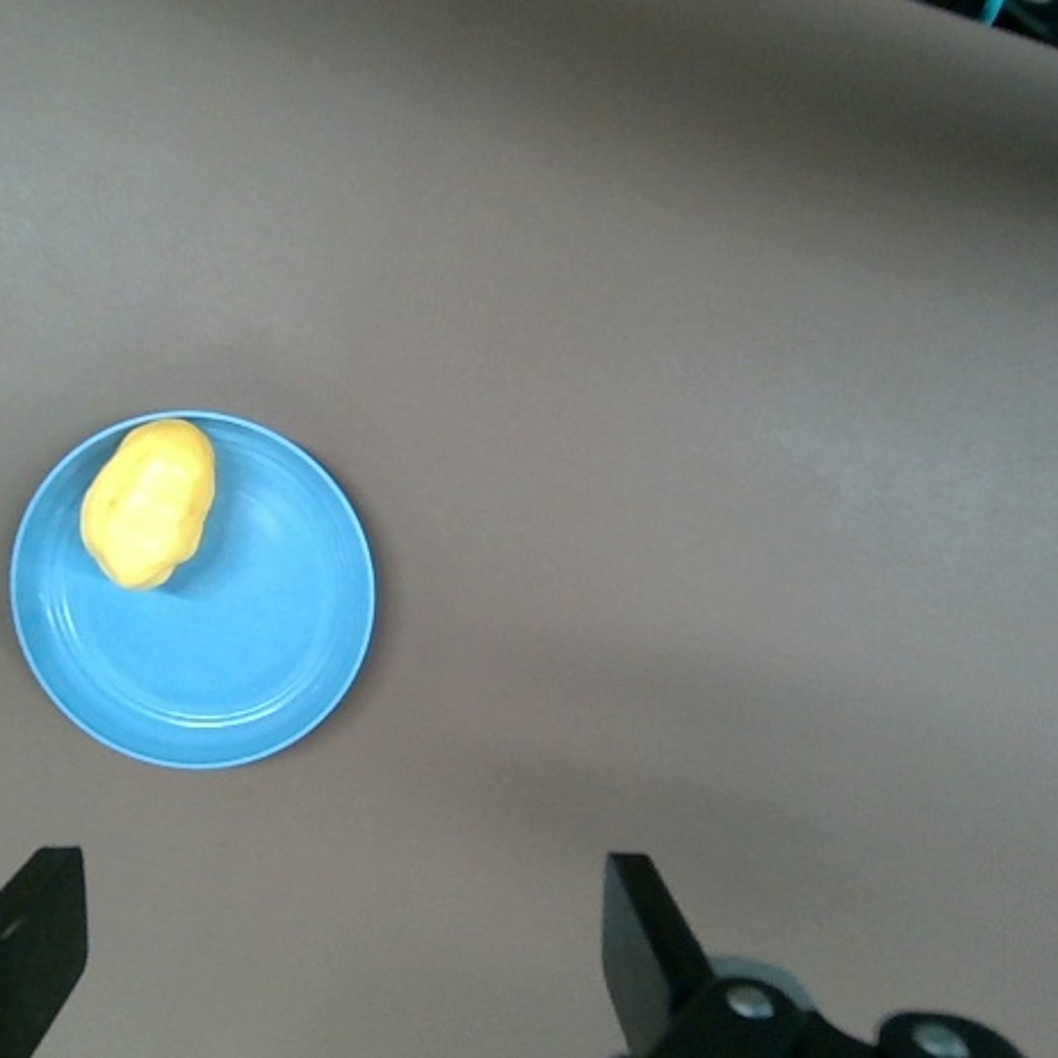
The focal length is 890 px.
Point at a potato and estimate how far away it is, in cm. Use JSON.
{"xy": [149, 505], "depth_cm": 44.0}
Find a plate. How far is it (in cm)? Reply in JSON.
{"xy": [258, 650], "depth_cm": 49.5}
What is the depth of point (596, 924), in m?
0.528
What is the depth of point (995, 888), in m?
0.529
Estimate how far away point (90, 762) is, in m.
0.512
